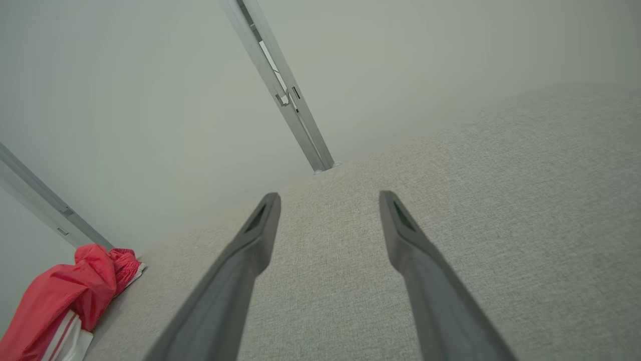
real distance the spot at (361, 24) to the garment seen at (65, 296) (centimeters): 75.1
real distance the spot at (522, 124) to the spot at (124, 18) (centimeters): 88.5
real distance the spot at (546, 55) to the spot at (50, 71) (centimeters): 135.1
